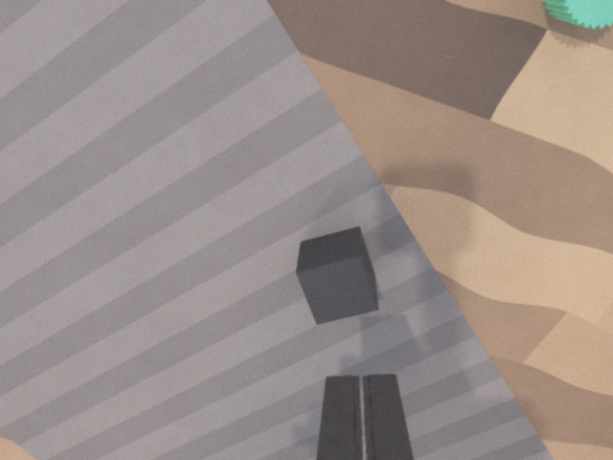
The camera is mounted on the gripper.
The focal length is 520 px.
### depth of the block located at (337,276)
Approximately 19.8 centimetres.

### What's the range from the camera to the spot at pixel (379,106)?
Approximately 19.3 centimetres.

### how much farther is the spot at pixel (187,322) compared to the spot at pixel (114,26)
Approximately 5.9 centimetres.

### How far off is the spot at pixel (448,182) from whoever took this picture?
Approximately 20.5 centimetres.

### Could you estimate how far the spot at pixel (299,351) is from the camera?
Approximately 24.9 centimetres.

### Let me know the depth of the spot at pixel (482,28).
Approximately 17.8 centimetres.

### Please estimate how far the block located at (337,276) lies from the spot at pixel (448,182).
Approximately 5.9 centimetres.

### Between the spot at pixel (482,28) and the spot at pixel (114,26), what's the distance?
Approximately 12.9 centimetres.

